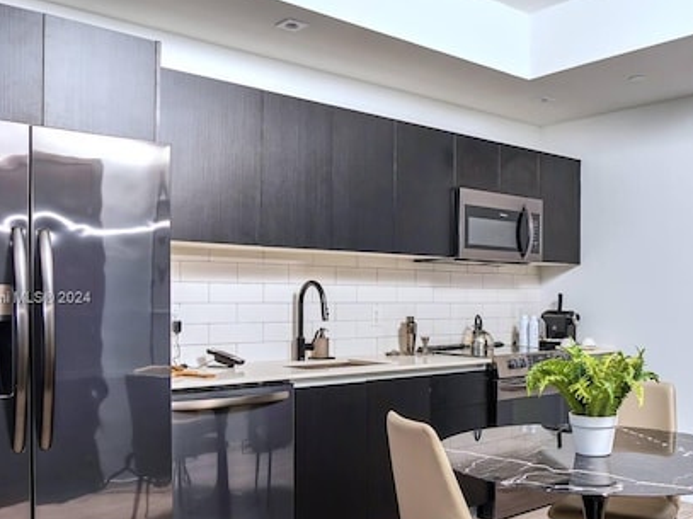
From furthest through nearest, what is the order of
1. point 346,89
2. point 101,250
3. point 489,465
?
point 346,89 → point 101,250 → point 489,465

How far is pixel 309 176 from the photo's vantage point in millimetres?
3663

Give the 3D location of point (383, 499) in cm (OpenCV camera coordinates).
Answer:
(18, 117, 357)

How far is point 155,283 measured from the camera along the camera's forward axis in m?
2.74

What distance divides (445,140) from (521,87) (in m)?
0.59

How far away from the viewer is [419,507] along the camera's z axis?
2.12 m

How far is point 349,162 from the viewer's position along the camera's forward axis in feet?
12.5

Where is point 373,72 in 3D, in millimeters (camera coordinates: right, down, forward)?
(156, -1030, 4163)

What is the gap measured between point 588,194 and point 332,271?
2.02 m

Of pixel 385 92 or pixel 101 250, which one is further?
pixel 385 92

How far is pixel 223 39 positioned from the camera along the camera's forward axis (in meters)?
3.73

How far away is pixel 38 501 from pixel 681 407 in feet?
11.9

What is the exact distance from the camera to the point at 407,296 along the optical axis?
4518 mm

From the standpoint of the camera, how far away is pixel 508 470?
2.11 metres

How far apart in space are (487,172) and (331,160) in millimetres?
1175

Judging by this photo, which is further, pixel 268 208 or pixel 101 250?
pixel 268 208

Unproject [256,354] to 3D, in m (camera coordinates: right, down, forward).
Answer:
(-0.46, 0.49, 3.86)

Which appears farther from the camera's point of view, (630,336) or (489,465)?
(630,336)

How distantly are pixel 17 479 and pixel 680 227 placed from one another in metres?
3.84

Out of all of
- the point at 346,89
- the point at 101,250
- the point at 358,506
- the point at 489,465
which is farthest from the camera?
the point at 346,89

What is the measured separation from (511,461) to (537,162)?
115 inches

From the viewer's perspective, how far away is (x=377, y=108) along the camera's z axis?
4400mm

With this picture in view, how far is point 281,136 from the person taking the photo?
358 cm
